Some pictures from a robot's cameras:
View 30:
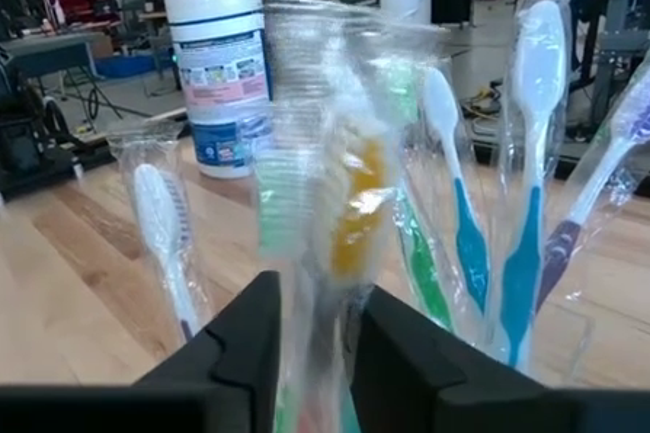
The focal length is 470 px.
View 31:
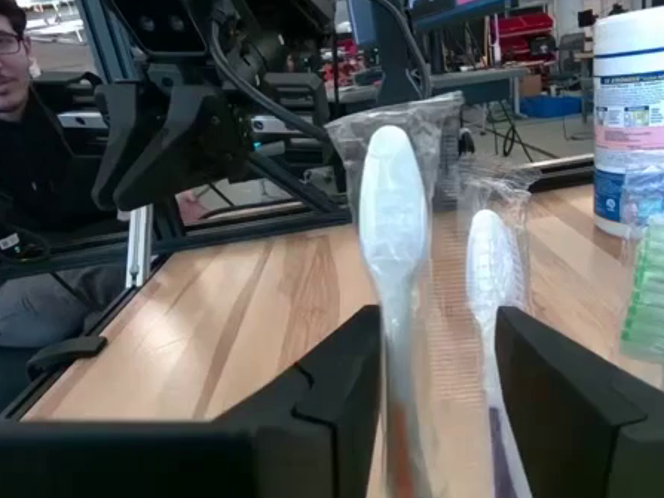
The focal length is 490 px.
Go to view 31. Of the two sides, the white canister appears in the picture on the right.
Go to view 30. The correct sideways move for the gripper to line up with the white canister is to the left.
